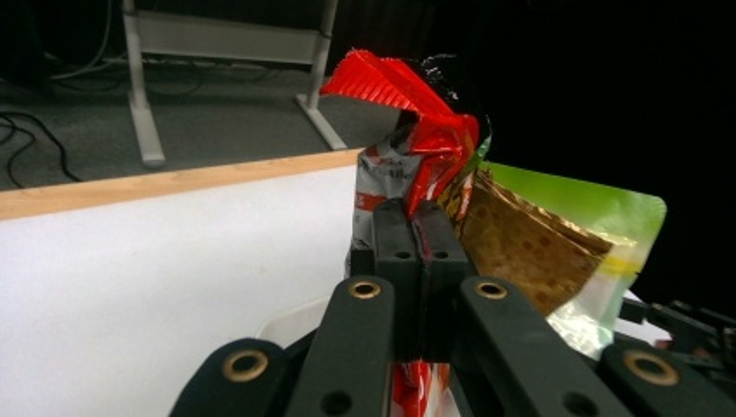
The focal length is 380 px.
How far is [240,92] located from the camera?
1.85m

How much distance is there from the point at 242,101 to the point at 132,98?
455mm

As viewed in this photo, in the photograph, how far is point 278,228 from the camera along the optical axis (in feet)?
1.31

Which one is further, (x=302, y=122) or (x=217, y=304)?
(x=302, y=122)

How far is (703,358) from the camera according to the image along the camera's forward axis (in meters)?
0.32

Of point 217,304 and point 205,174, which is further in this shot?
point 205,174

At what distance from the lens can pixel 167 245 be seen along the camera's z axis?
1.136 ft

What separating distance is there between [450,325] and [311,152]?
1.61 m

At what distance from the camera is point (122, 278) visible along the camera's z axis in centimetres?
31.0

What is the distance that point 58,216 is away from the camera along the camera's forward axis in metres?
0.34

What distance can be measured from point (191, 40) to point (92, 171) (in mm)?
618

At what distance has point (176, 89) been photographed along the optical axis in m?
1.71

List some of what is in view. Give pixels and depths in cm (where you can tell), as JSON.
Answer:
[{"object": "red pouch", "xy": [408, 105]}, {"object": "brown packet", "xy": [521, 252], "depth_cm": 21.6}]

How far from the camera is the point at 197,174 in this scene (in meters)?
0.45

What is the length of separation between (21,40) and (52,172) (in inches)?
15.63

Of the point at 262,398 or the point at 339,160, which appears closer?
the point at 262,398

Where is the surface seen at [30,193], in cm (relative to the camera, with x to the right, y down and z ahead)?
(-32.8, -1.5, 36.3)

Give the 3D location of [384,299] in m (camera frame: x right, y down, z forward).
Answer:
(0.003, 0.016, 0.068)
